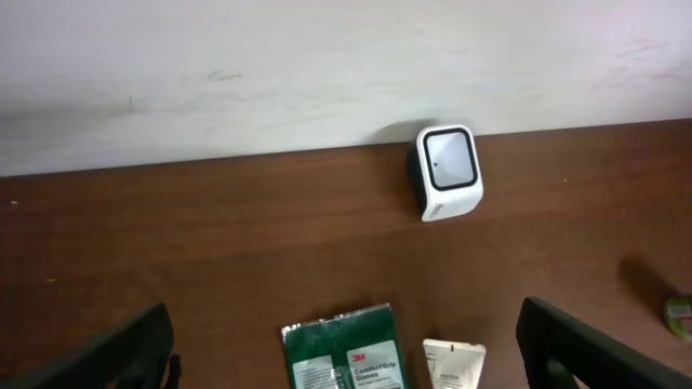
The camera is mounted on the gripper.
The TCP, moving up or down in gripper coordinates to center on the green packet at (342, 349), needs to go 29.2cm down.
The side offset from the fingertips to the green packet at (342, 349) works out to 0.8cm to the left.
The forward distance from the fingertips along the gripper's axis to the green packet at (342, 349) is 23.7cm.
